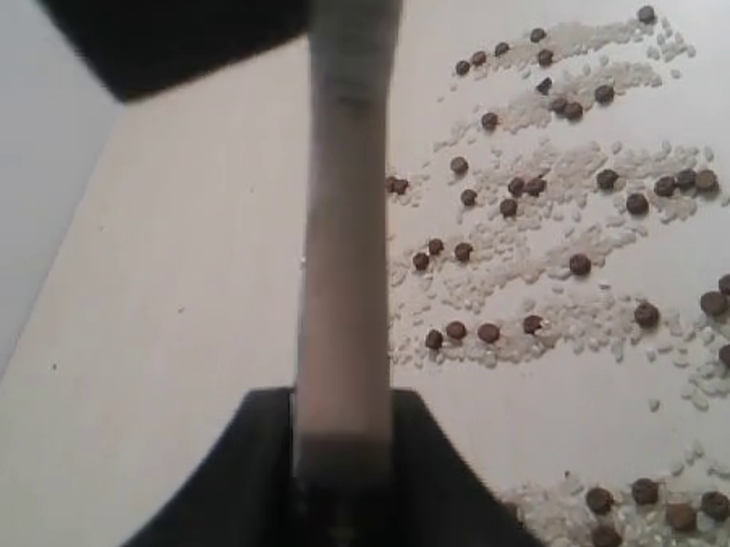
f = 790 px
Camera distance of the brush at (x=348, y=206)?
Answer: 9.5 centimeters.
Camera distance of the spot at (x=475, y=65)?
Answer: 39.8 centimeters.
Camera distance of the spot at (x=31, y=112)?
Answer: 57.6 centimeters.
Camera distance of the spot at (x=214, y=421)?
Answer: 37.1 centimeters.
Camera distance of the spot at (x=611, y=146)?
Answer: 31.8 centimeters.
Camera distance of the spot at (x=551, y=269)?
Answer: 30.3 centimeters.
